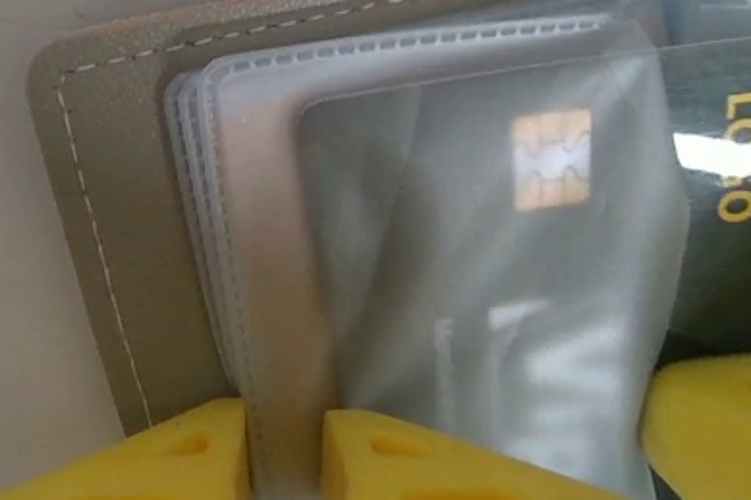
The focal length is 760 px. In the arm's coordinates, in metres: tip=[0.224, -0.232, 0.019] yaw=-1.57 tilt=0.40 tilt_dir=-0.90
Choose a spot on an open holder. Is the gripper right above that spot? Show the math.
Open holder: at (116, 219)
Going straight down, the gripper lands at: (293, 441)
Error right in the image ≈ -0.020 m
Error up in the image ≈ 0.031 m
Image right, in the arm's axes = (cos(yaw), sin(yaw)) = (cos(-1.57), sin(-1.57)) = (0.001, -1.000)
Image up, in the arm's axes = (-sin(yaw), cos(yaw)) = (1.000, 0.001)
Move = error right × image right + error up × image up = -0.020 × (0.001, -1.000) + 0.031 × (1.000, 0.001) = (0.031, 0.020) m
Goal = tip + move = (0.224, -0.232) + (0.031, 0.020) = (0.255, -0.212) m
Distance to move = √(0.031² + 0.020²) = 0.037 m
Lined up (within 0.02 m)? 0.037 ≥ 0.02, so no
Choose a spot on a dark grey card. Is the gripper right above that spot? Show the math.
Dark grey card: at (736, 257)
Going straight down, the gripper lands at: (293, 441)
Error right in the image ≈ 0.051 m
Error up in the image ≈ 0.022 m
Image right, in the arm's axes = (cos(yaw), sin(yaw)) = (cos(-1.57), sin(-1.57)) = (0.001, -1.000)
Image up, in the arm's axes = (-sin(yaw), cos(yaw)) = (1.000, 0.001)
Move = error right × image right + error up × image up = 0.051 × (0.001, -1.000) + 0.022 × (1.000, 0.001) = (0.022, -0.051) m
Goal = tip + move = (0.224, -0.232) + (0.022, -0.051) = (0.246, -0.283) m
Distance to move = √(0.022² + (-0.051)²) = 0.056 m
Lined up (within 0.02 m)? 0.056 ≥ 0.02, so no
